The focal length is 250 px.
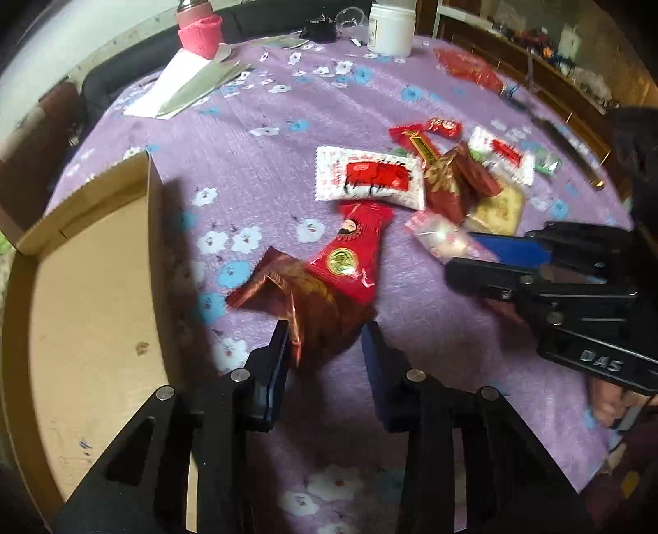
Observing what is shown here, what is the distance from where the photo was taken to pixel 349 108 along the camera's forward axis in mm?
221

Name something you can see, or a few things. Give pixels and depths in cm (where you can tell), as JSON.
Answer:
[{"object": "red wrapper", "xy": [350, 255], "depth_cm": 13.5}, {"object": "shallow cardboard box", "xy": [95, 288]}, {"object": "dark red foil snack packet", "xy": [317, 308], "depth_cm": 10.8}]

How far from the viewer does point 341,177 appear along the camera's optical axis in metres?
0.147

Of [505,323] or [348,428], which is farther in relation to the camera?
[505,323]

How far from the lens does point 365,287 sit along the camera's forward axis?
0.424ft

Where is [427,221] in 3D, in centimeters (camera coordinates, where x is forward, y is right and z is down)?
(13.3, 5.7, -2.7)

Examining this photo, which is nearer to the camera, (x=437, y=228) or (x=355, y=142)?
(x=437, y=228)

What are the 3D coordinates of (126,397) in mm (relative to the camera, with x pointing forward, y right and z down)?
(100, -118, 77)

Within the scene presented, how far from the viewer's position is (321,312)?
10.9 centimetres

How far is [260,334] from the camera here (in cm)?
12.8

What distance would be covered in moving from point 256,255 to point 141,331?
0.291ft

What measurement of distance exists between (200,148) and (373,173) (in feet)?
0.546

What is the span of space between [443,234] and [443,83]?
0.321 meters

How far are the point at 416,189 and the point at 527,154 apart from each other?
0.698 ft

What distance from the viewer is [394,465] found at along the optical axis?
9.5cm

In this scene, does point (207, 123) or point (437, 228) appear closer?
point (437, 228)

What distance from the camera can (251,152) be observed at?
0.631 ft

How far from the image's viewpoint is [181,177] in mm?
183
